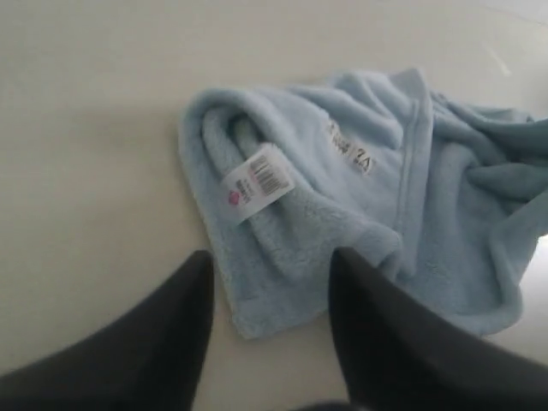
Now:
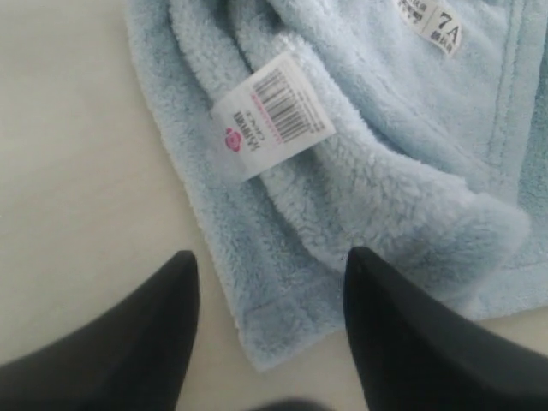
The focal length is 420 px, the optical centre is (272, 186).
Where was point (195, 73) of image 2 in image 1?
[213, 161]
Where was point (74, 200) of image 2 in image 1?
[142, 218]
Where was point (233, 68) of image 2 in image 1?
[236, 157]
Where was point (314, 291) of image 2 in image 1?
[281, 295]
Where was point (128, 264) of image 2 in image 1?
[170, 258]
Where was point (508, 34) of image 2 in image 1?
[403, 166]
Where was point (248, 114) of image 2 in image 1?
[245, 181]
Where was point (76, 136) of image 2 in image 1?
[146, 184]
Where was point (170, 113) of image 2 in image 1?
[198, 180]
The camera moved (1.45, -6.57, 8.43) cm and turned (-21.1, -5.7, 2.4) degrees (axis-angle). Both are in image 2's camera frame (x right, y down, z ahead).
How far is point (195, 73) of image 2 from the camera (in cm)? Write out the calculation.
Same point in image 1: (213, 161)
Lens distortion: small
With the camera's turn undone = (213, 161) rotated by (21.1, 5.7, -2.4) degrees = (248, -3)
Parallax in y = -3 - 73 = -76 px
Pixels from centre = -3 - 186 = -189 px
Depth = (focal length * move down - pixels from centre * move ahead) / parallax = (420 * (-6.57) - (-189) * 8.43) / (-76) = (-2759.4 - (-1593.27)) / (-76) = -1166.13 / (-76) = 15.3 cm
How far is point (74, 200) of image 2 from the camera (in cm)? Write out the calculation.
Same point in image 1: (142, 218)
Lens distortion: small
With the camera's turn undone = (142, 218) rotated by (21.1, 5.7, -2.4) degrees = (181, 66)
Parallax in y = 66 - 200 = -134 px
Pixels from centre = 66 - 186 = -120 px
Depth = (focal length * move down - pixels from centre * move ahead) / parallax = (420 * (-6.57) - (-120) * 8.43) / (-134) = (-2759.4 - (-1011.6)) / (-134) = -1747.8 / (-134) = 13.0 cm
